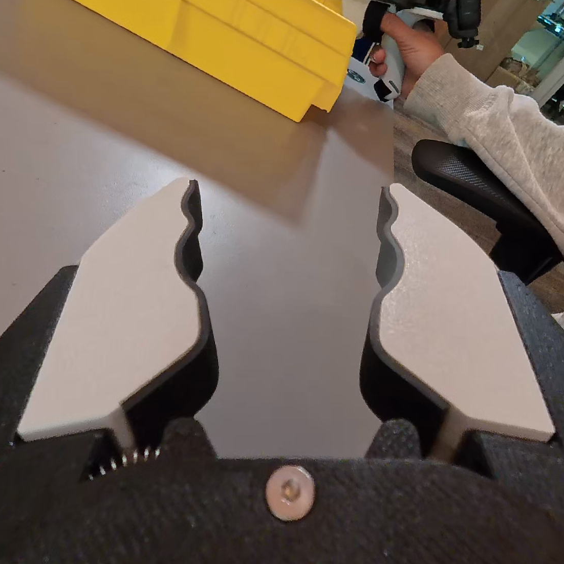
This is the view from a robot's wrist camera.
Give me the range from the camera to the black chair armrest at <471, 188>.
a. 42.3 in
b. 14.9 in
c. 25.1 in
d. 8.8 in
b.
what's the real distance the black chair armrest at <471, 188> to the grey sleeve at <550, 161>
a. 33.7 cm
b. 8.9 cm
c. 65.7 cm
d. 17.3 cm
b.
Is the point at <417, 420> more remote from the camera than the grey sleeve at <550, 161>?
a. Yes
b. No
b.
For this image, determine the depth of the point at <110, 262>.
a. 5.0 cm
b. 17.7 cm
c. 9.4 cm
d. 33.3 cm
c.
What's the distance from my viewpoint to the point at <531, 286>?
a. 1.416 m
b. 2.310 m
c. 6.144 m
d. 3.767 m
a.
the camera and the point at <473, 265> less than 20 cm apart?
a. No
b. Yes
b.
